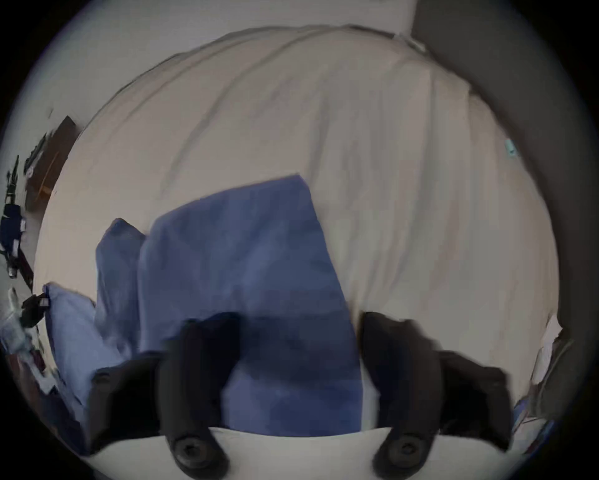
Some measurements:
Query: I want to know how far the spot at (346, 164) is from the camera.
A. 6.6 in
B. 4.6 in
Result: B
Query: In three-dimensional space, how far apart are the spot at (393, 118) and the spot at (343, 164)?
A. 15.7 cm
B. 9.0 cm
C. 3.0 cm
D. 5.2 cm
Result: B
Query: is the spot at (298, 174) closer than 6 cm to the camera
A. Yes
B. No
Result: B
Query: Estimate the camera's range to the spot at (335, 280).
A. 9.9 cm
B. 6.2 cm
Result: A
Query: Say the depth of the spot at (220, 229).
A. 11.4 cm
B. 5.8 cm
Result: A
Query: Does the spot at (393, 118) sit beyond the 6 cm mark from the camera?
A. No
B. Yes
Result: B
